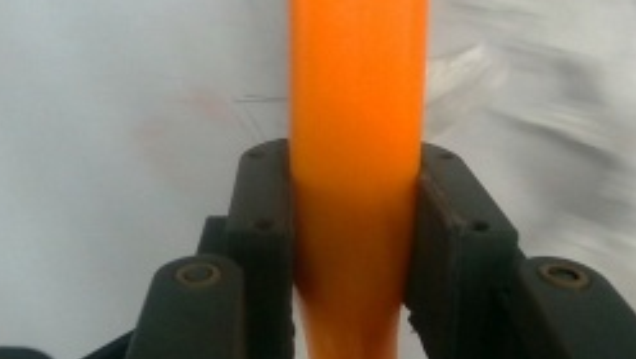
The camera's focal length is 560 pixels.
> Tell me how far into the scene the spot at pixel <434, 121> sits, measured from the camera.
(1) 6.2 in (2) 10.6 in
1
> Next, the distance between the spot at pixel <78, 29> and the spot at pixel <434, 121>.
(1) 6.6 in (2) 4.4 in
2
> How far apart are the spot at pixel <555, 196> and the spot at pixel <580, 350> in real space, point to point?
(1) 4.0 in (2) 2.0 in
1
> Which is closer: the spot at pixel <78, 29>, the spot at pixel <580, 350>?
(1) the spot at pixel <580, 350> (2) the spot at pixel <78, 29>
1
> I want to know how far the spot at pixel <380, 103> is from the camera.
(1) 7.0 in (2) 3.4 in
2
> What's the camera depth reading for the spot at pixel <147, 319>?
(1) 1.3 in (2) 2.5 in
2
> How far from the camera would you say the spot at pixel <555, 196> is?
(1) 6.0 in (2) 0.7 in (3) 2.9 in (4) 1.4 in
1
> Compute the norm of the vector from the spot at pixel <380, 103> to the spot at pixel <257, 285>.
(1) 1.3 in (2) 0.8 in (3) 2.1 in
1
